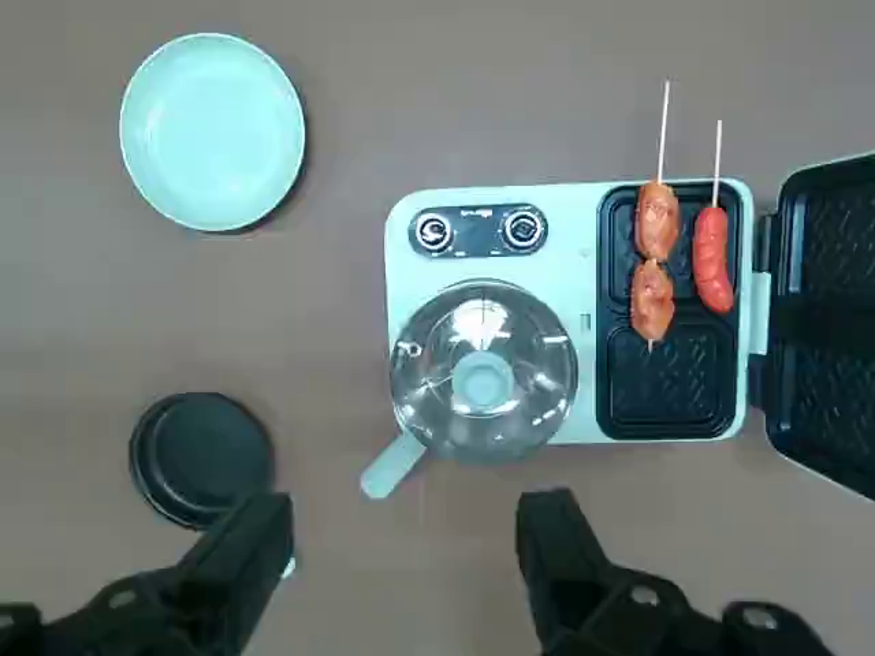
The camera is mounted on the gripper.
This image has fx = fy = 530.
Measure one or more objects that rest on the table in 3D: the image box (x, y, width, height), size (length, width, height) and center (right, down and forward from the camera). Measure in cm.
mint green plate: [119, 34, 186, 197], [19.6, 19.5, 2.0], [-24.0, -20.8, 56.9] cm

